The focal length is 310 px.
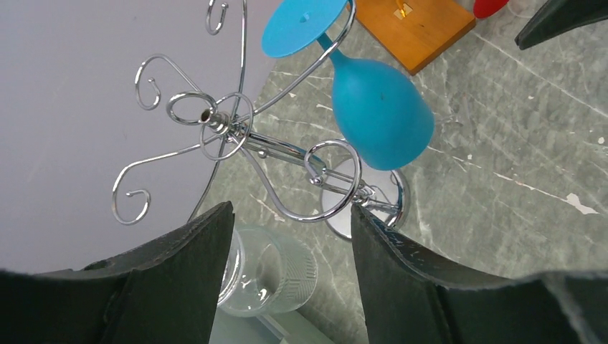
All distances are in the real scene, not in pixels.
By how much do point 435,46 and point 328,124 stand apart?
0.717 feet

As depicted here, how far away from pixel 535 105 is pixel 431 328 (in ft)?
1.570

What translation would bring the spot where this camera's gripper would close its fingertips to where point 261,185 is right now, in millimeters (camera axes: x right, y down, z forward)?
(-78, 5, 478)

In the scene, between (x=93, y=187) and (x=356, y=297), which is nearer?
(x=356, y=297)

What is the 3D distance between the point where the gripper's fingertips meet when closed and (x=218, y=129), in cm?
11.6

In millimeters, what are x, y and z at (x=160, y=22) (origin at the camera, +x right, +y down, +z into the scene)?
(-232, -247, 501)

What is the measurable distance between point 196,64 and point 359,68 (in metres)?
0.422

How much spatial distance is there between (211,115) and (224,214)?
4.60 inches

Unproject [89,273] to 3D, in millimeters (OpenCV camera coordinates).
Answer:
(-44, 21, 63)

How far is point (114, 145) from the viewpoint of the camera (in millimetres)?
532

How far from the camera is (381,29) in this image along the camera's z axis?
0.550 meters

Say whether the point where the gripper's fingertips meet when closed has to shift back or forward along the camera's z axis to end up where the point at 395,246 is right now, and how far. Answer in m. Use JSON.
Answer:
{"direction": "back", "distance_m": 0.057}

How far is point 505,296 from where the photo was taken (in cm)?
4.1

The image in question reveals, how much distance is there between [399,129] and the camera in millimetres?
271

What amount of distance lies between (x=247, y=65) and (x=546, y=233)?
583mm

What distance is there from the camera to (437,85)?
0.494 metres

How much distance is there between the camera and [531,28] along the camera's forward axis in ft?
0.619

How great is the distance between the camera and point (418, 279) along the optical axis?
6.3 cm

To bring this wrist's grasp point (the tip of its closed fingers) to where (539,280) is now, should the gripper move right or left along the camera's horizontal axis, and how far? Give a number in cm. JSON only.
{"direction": "right", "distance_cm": 3.3}

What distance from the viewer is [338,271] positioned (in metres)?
0.502

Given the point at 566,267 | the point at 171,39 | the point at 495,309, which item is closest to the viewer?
the point at 495,309

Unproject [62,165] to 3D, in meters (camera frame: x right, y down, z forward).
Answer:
(-0.383, -0.013, 0.487)

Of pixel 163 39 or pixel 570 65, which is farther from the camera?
pixel 163 39

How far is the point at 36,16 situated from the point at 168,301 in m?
0.501

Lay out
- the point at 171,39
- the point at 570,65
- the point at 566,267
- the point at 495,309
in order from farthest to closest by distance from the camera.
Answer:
1. the point at 171,39
2. the point at 570,65
3. the point at 566,267
4. the point at 495,309

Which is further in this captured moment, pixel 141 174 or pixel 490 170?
pixel 141 174

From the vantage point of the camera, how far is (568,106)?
398mm
